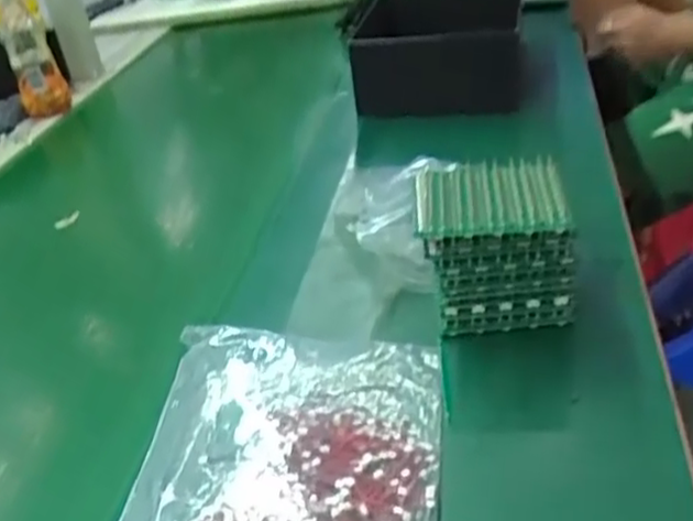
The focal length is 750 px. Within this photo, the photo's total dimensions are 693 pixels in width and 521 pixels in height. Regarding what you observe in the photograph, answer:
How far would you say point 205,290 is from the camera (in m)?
1.295

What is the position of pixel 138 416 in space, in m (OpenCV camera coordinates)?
(-0.309, 0.231, 1.116)

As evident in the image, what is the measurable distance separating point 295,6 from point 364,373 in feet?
3.467

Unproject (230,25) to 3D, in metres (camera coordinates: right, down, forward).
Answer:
(-0.225, -0.455, 1.440)

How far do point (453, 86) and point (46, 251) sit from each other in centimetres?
69.1

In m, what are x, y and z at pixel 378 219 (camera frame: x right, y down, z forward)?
(0.024, -0.030, 0.564)

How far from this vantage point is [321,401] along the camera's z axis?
1.544ft

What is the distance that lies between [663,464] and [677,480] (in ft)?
0.037

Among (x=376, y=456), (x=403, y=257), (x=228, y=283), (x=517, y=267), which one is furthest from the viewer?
(x=228, y=283)

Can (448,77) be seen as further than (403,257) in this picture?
Yes

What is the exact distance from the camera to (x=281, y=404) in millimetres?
471

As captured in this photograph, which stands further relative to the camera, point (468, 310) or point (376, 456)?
point (468, 310)

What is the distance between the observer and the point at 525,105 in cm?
93.1

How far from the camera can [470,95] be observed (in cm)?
85.9

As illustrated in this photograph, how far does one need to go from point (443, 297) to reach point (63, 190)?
83.0 cm

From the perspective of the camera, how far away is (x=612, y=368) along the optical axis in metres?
0.497

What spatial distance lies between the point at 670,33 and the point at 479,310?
104.3 cm

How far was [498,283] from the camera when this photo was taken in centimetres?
49.8

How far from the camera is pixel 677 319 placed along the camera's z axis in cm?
120.8

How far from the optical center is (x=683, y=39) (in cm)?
135.5

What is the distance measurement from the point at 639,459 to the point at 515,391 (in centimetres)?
7.8

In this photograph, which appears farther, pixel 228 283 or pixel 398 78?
pixel 228 283

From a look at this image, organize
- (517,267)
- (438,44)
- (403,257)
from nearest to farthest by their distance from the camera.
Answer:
(517,267) < (403,257) < (438,44)
